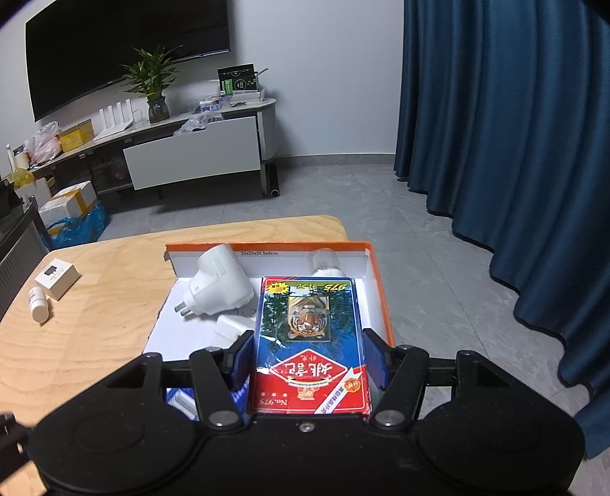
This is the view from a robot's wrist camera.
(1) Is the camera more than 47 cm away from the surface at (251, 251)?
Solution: no
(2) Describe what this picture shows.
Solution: A black gripper is positioned at a colourful packet in an open box on a wooden table, in a room with a wall-mounted screen, a potted plant on a cabinet and a long blue curtain.
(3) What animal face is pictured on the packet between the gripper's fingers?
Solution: It has a picture of a tiger's face on it.
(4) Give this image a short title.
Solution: Gripper over a box on a table
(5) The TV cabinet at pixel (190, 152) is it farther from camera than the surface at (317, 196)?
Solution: no
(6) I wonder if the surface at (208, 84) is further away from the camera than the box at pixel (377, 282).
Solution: yes
